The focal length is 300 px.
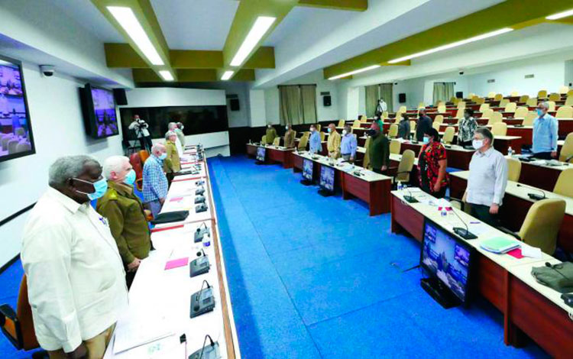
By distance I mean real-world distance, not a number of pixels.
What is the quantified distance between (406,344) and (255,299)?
1.53 metres

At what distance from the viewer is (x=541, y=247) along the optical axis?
284 cm

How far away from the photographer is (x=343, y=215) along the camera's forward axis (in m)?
5.48

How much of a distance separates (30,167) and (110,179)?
10.4 feet

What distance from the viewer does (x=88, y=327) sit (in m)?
1.66

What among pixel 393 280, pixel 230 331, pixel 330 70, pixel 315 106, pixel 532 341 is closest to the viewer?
pixel 230 331

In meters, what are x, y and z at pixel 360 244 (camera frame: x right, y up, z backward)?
(1.07, -0.94, -4.32)

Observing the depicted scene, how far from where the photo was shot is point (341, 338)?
2.61m

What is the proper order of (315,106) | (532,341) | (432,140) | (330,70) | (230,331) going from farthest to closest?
(315,106) > (330,70) > (432,140) > (532,341) > (230,331)

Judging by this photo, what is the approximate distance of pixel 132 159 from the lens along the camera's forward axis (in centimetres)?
671

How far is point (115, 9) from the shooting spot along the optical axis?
308cm

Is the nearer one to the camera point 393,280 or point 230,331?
point 230,331

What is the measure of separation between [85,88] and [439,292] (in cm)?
788

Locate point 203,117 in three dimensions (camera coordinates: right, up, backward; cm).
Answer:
(-352, 264, -1262)

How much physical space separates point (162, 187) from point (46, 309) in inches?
117

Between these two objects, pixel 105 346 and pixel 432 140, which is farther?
pixel 432 140

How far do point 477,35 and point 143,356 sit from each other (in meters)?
7.23

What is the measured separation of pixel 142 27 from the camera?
379cm

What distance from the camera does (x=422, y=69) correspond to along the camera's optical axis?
11.0m

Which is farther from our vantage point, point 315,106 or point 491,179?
point 315,106

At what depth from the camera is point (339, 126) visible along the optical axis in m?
14.9

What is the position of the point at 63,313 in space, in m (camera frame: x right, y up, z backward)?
(-1.12, -0.67, -1.49)

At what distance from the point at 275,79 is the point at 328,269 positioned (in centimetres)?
754
